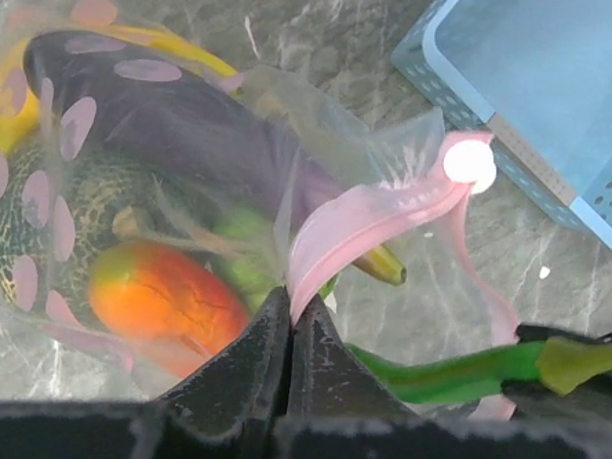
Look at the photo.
Along the optical axis, pixel x=376, y=120 is offset behind pixel x=441, y=82 by 75mm.
The camera sees pixel x=576, y=252 at a depth of 474mm.
The depth of pixel x=349, y=298 is 435mm.
Along the camera's viewing axis, pixel x=567, y=239 is 470mm out.
Judging by eye, pixel x=463, y=24 is 423mm from the camera.
In this image, the depth of pixel x=498, y=4 is roughly 428mm.
